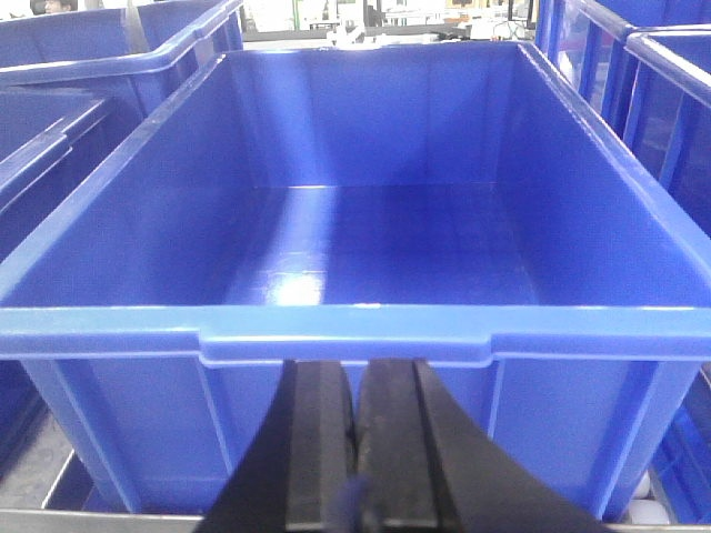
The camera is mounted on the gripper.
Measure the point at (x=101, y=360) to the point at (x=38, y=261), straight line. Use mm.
70

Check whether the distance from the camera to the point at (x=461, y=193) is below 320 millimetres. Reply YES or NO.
NO.

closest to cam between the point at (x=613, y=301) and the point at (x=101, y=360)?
point at (x=101, y=360)

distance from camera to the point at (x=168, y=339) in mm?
234

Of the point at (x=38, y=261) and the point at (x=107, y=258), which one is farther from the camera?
point at (x=107, y=258)

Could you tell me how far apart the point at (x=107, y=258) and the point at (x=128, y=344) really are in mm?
135

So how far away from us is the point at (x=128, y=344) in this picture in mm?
234

